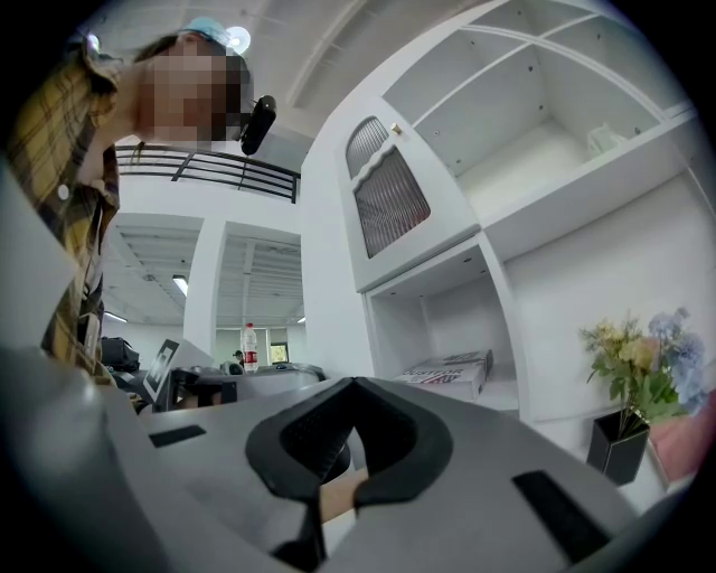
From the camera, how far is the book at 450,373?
0.291 metres from the camera.
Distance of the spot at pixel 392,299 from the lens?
The camera is 0.461 metres from the spot at pixel 392,299.
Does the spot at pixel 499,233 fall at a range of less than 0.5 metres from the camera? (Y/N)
Y
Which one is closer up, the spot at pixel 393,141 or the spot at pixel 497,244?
The spot at pixel 497,244 is the nearer one.
